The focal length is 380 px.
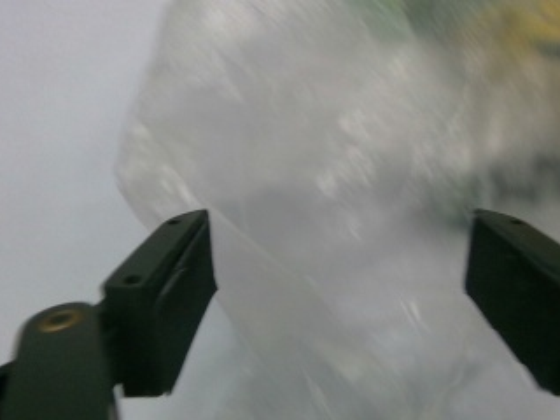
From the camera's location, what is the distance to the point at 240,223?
6.55 inches

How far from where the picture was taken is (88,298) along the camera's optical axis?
16.3 cm

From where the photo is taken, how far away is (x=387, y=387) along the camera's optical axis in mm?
140

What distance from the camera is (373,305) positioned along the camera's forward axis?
14.9cm

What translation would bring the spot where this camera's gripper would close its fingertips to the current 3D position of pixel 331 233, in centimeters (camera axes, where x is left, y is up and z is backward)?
(-0.5, -0.2, -4.7)

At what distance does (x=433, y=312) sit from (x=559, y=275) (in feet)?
0.284

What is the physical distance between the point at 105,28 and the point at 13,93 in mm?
57

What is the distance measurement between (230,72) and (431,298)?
0.466 feet

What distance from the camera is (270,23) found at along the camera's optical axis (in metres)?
0.199

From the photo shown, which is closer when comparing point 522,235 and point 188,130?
point 522,235

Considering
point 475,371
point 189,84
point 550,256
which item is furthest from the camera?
point 189,84

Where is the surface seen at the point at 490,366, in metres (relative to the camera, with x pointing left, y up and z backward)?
(-0.081, -0.060, -0.140)

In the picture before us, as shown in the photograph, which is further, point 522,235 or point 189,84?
point 189,84

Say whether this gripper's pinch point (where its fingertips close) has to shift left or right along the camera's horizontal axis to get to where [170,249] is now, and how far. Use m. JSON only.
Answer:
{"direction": "left", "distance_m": 0.038}

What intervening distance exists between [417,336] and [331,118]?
103mm

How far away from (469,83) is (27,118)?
215 mm

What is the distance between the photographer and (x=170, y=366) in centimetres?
7.3

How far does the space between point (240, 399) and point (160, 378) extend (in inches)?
3.44

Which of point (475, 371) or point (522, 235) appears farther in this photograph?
point (475, 371)

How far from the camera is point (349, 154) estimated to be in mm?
172

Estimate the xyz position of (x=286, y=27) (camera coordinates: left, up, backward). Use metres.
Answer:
(-0.004, 0.096, -0.198)

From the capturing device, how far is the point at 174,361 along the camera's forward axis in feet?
0.242

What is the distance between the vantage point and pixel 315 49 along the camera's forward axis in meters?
0.192

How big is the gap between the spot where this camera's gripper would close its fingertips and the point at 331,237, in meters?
0.047

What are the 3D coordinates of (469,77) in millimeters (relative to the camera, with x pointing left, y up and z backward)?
(-90, 63, -174)

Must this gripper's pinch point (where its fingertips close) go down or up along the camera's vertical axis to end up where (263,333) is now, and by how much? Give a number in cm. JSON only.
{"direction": "down", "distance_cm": 4.2}

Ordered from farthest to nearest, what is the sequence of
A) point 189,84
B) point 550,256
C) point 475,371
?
point 189,84 > point 475,371 > point 550,256
